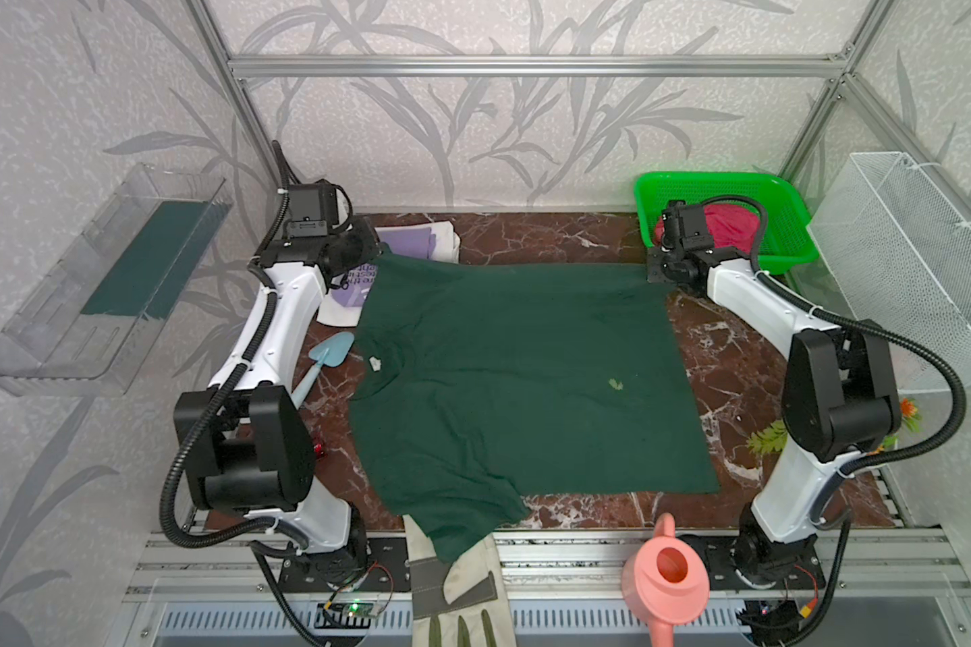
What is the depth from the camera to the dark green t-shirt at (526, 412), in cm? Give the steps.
Edge pixels: (362, 456), (691, 368)
Real size ≈ 63.0 cm
Apparent size = sqrt((691 - 362)^2 + (456 - 368)^2) = 341 px
Focal length ≈ 500 px
Distance = focal length * real size / apparent size = 500 * 63.0 / 341 = 92.4 cm
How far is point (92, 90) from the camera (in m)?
0.684
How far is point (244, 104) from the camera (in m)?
1.014
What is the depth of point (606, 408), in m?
0.912
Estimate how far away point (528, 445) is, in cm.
86.7
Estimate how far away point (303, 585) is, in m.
0.728
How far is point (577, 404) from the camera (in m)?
0.911
